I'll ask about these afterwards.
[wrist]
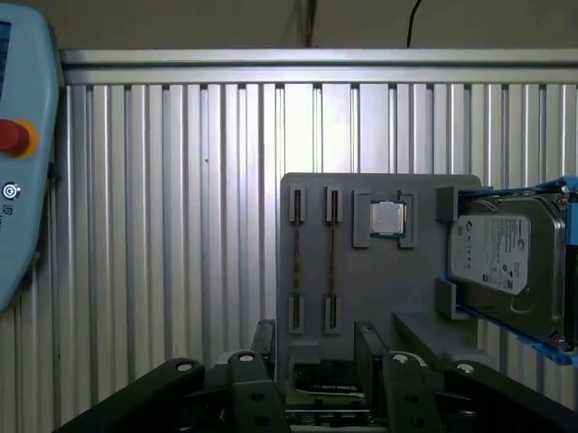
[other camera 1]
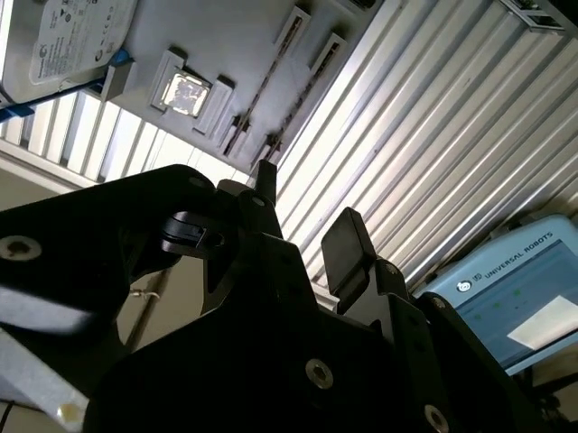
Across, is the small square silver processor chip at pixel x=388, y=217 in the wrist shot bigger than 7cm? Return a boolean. False
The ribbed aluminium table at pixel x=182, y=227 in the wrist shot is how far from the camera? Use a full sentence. In camera coordinates, the ribbed aluminium table at pixel x=182, y=227 in the wrist shot has a depth of 37.2cm.
